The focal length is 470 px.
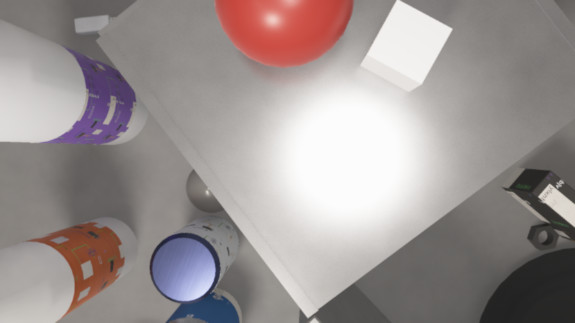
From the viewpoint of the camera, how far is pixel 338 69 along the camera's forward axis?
0.286 metres

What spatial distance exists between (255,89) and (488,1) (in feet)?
0.491

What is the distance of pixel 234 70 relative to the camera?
28.9 cm

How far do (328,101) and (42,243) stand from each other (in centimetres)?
28.3

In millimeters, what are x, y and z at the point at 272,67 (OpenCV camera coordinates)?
(-9, -58, 288)

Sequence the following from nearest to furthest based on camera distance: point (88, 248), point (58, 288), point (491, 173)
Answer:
point (491, 173) → point (58, 288) → point (88, 248)

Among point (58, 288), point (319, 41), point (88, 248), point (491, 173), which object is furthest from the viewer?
point (88, 248)

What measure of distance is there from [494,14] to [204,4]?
0.176 metres

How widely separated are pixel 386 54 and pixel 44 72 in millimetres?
240

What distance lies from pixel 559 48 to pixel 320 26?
15.5cm

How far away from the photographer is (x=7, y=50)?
1.001 ft

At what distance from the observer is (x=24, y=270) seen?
35.8cm

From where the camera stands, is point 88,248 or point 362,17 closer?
point 362,17

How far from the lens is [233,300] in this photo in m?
0.537

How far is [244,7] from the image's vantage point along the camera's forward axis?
22.5cm

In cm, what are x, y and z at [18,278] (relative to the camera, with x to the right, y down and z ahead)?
(-20.1, 8.7, 35.1)

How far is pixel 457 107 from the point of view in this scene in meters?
0.284

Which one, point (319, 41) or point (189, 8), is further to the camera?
point (189, 8)

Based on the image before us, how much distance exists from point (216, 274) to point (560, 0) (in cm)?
47.5

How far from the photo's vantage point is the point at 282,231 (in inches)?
11.43

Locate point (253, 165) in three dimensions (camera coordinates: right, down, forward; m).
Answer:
(-0.021, 0.003, 0.290)

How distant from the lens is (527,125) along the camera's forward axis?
282mm
